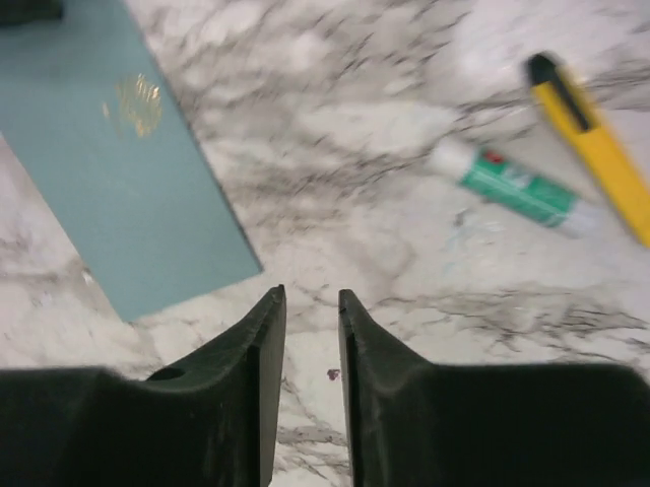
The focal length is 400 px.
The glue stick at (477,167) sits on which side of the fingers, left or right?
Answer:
right
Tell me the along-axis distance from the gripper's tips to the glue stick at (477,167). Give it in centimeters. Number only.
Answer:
5.6
